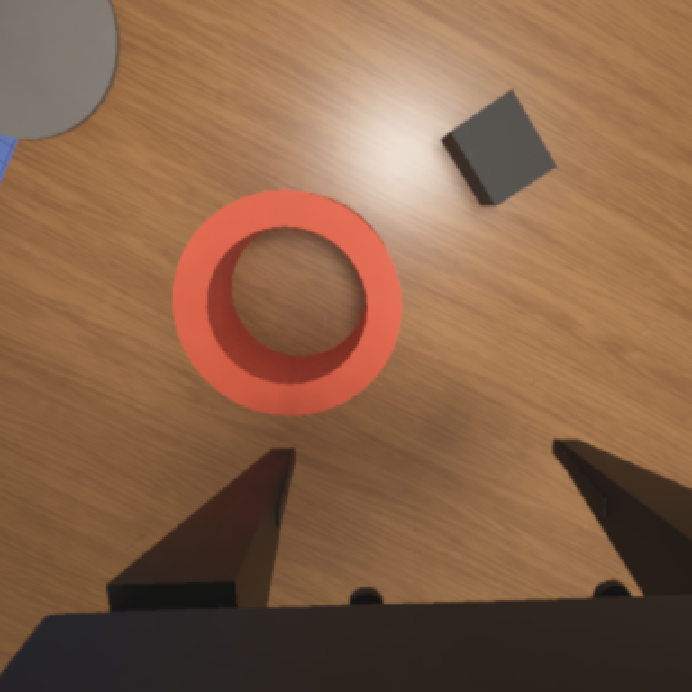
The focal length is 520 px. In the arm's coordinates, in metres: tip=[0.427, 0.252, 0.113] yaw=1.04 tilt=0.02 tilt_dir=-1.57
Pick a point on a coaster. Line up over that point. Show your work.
Coaster: at (17, 29)
Spot straight below the gripper: (393, 323)
Offset right in the picture ≈ -0.187 m
Offset up in the picture ≈ 0.160 m
Picture right, in the arm's axes = (cos(yaw), sin(yaw)) = (cos(1.04), sin(1.04)) = (0.506, 0.862)
Picture up, in the arm's axes = (-sin(yaw), cos(yaw)) = (-0.862, 0.506)
Move = offset right × picture right + offset up × picture up = -0.187 × (0.506, 0.862) + 0.160 × (-0.862, 0.506) = (-0.233, -0.080) m
Target = tip + move = (0.427, 0.252) + (-0.233, -0.080) = (0.194, 0.172) m
Length of the move = √((-0.233)² + (-0.080)²) = 0.246 m
Lined up already (within 0.02 m)? 0.246 ≥ 0.02, so no
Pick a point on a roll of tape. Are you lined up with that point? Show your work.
Roll of tape: at (247, 355)
Spot straight below the gripper: (393, 323)
Offset right in the picture ≈ -0.077 m
Offset up in the picture ≈ -0.008 m
Picture right, in the arm's axes = (cos(yaw), sin(yaw)) = (cos(1.04), sin(1.04)) = (0.506, 0.862)
Picture up, in the arm's axes = (-sin(yaw), cos(yaw)) = (-0.862, 0.506)
Move = offset right × picture right + offset up × picture up = -0.077 × (0.506, 0.862) + (-0.008) × (-0.862, 0.506) = (-0.032, -0.070) m
Target = tip + move = (0.427, 0.252) + (-0.032, -0.070) = (0.395, 0.182) m
Length of the move = √((-0.032)² + (-0.070)²) = 0.077 m
Lined up (within 0.02 m)? 0.077 ≥ 0.02, so no
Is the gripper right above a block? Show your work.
Block: at (498, 150)
Spot straight below the gripper: (393, 323)
Offset right in the picture ≈ 0.050 m
Offset up in the picture ≈ 0.089 m
Picture right, in the arm's axes = (cos(yaw), sin(yaw)) = (cos(1.04), sin(1.04)) = (0.506, 0.862)
Picture up, in the arm's axes = (-sin(yaw), cos(yaw)) = (-0.862, 0.506)
Move = offset right × picture right + offset up × picture up = 0.050 × (0.506, 0.862) + 0.089 × (-0.862, 0.506) = (-0.051, 0.088) m
Target = tip + move = (0.427, 0.252) + (-0.051, 0.088) = (0.376, 0.340) m
Length of the move = √((-0.051)² + 0.088²) = 0.102 m
Lined up (within 0.02 m)? 0.102 ≥ 0.02, so no
